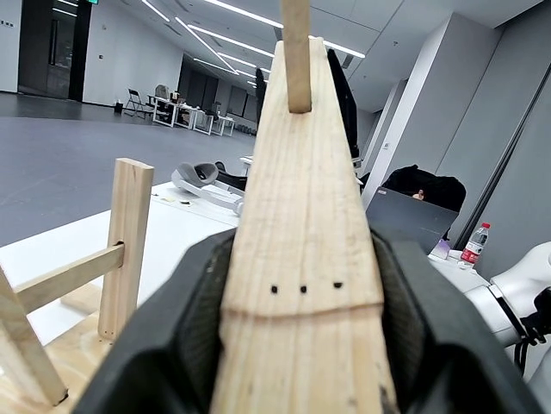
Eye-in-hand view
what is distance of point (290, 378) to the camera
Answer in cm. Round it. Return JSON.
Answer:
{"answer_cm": 6}
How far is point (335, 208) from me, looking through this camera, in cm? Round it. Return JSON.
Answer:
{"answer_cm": 9}
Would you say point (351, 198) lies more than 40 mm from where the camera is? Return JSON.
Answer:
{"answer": true}
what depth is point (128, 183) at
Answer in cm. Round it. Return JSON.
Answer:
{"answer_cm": 28}
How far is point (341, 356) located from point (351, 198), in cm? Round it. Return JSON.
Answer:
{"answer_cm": 5}
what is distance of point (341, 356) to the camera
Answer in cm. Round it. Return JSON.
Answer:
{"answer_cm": 6}
